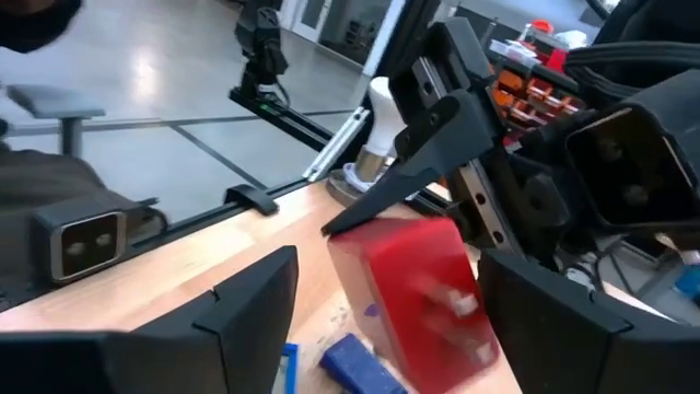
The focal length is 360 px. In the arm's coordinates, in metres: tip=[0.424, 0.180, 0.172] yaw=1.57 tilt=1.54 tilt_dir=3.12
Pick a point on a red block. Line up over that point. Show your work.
Red block: at (399, 256)
Where the gripper would land: (386, 259)
Gap right in the picture ≈ -0.001 m
Gap up in the picture ≈ -0.010 m
Picture right, in the arm's axes = (cos(yaw), sin(yaw)) = (cos(1.57), sin(1.57)) = (0.001, 1.000)
Picture up, in the arm's axes = (-sin(yaw), cos(yaw)) = (-1.000, 0.001)
Move = gap right × picture right + gap up × picture up = -0.001 × (0.001, 1.000) + (-0.010) × (-1.000, 0.001) = (0.010, -0.001) m
New position = tip + move = (0.424, 0.180) + (0.010, -0.001) = (0.434, 0.179) m
Distance to move = √(0.010² + (-0.001)²) = 0.010 m
Lined up already (within 0.02 m)? 0.010 < 0.02, so yes
